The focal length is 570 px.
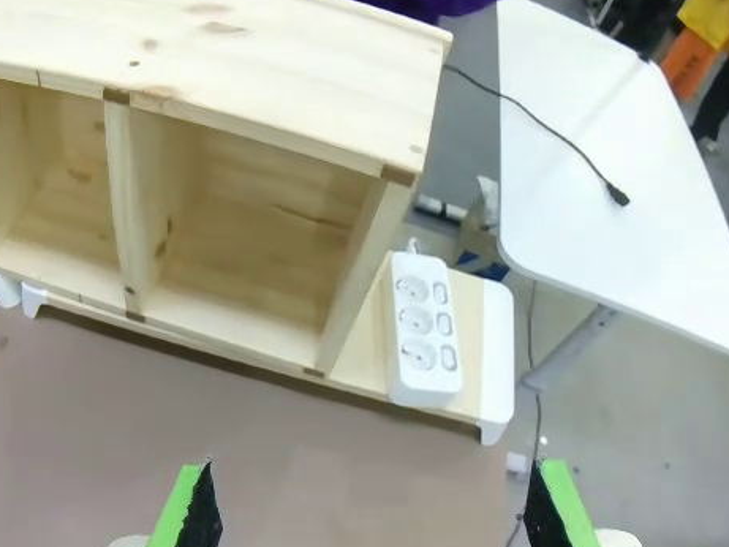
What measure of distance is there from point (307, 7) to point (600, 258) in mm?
683

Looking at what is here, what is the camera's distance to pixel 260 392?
1.954ft

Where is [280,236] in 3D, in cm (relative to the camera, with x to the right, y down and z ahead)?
(-9.4, -4.2, 64.0)

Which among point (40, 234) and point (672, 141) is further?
point (672, 141)

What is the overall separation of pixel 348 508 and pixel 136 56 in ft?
1.487

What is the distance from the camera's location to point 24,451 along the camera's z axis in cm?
48.3

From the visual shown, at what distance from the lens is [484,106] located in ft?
9.713

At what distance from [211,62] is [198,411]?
0.355 meters

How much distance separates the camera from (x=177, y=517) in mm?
107

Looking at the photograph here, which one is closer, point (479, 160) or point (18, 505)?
point (18, 505)

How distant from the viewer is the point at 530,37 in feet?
4.714

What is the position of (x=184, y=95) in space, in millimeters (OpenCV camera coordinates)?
(-113, -114, 341)

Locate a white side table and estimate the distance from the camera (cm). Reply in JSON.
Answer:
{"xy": [642, 242], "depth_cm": 98.8}

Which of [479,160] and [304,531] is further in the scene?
[479,160]

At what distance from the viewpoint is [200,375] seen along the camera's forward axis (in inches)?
23.18

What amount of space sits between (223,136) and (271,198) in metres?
0.093

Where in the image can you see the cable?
(544, 125)

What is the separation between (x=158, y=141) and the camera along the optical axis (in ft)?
1.453

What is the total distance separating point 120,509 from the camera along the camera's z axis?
481 millimetres
